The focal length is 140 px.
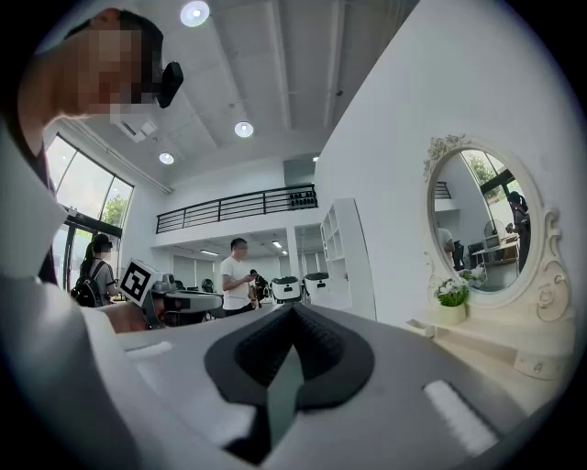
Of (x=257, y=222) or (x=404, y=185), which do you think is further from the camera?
(x=257, y=222)

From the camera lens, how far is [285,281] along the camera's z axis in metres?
2.741

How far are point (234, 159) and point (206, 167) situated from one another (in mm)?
1231

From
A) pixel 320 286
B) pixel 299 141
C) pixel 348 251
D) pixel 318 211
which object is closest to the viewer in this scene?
pixel 348 251

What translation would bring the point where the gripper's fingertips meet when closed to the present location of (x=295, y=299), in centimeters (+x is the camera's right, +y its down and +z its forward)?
(5.4, 126.4, 255.3)

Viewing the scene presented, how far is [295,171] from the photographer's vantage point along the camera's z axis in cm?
470.1

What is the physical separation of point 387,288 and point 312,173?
4.517 metres

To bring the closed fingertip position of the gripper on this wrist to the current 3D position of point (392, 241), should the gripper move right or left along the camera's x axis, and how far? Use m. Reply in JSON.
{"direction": "right", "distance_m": 0.749}

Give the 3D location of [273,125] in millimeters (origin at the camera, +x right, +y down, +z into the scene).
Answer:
(-719, -4009, 4241)

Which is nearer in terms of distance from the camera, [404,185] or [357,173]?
[404,185]

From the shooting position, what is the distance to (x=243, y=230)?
3985 mm

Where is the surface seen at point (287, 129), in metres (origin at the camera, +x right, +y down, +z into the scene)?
(-0.227, -4.019, 4.529)

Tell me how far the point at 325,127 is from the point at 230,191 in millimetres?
4351

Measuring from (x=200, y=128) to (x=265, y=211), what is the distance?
3902mm

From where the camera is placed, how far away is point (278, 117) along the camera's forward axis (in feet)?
13.096

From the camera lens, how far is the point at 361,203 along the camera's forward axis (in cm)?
133.9

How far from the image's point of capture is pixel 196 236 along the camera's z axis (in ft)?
13.753

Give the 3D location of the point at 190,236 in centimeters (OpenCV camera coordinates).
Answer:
(-365.2, 4.6, 423.0)

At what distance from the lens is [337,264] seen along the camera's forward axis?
80.42 inches

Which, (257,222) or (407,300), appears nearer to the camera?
(407,300)

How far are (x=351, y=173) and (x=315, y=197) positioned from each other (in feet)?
8.768

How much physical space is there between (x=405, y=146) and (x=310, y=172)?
4.453m

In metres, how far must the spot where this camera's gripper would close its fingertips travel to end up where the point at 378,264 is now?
1.329

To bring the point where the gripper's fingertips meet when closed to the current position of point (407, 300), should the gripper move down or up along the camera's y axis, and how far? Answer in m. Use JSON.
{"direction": "down", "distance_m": 0.397}

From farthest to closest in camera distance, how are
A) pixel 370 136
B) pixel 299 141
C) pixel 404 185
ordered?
1. pixel 299 141
2. pixel 370 136
3. pixel 404 185

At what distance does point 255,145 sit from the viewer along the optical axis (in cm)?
461.9

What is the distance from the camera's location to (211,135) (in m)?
4.007
